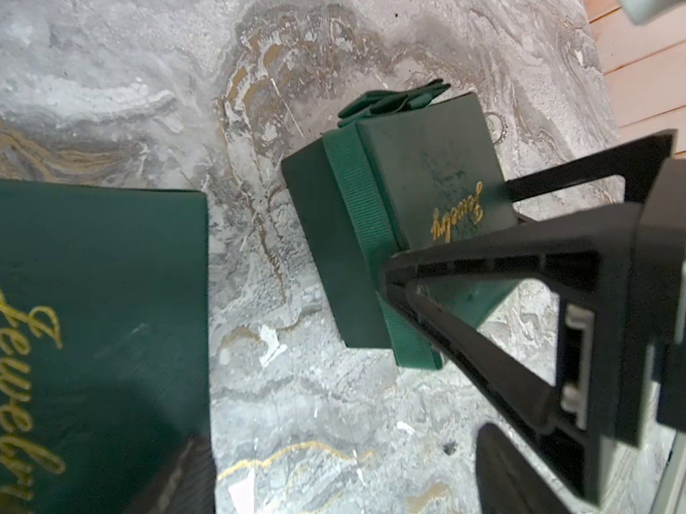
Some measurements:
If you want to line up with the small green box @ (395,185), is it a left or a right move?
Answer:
right
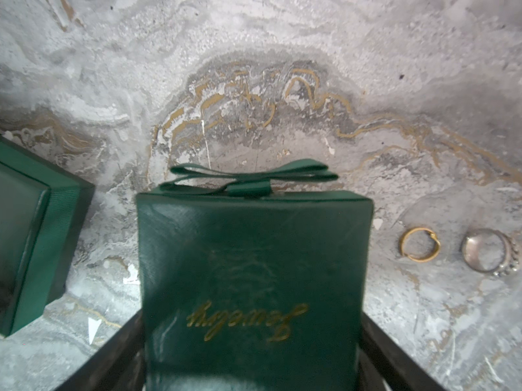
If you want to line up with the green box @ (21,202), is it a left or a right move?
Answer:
left
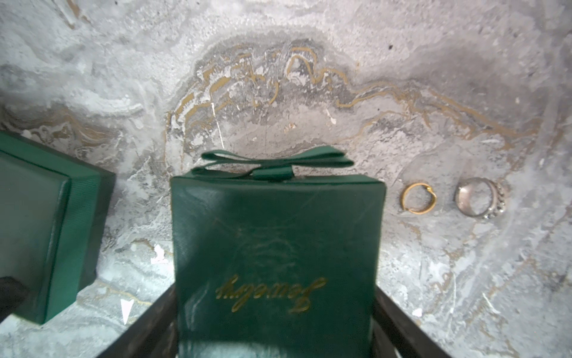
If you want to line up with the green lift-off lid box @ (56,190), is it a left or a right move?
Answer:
left
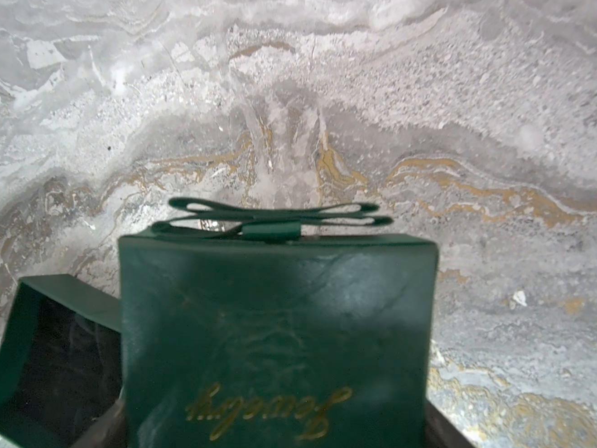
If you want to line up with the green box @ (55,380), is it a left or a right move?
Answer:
left
